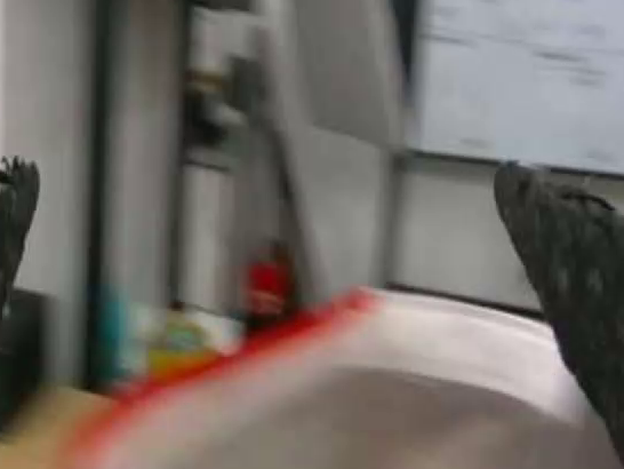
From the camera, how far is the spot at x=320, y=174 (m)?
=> The depth is 2.879 m.
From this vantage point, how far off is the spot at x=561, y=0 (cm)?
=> About 250.5 cm.
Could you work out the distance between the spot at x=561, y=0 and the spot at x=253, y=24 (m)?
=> That's roughly 1.365 m.
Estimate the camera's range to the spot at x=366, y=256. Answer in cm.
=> Approximately 294.8 cm.
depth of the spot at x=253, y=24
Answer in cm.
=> 272.8 cm.
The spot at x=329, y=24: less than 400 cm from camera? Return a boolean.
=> True
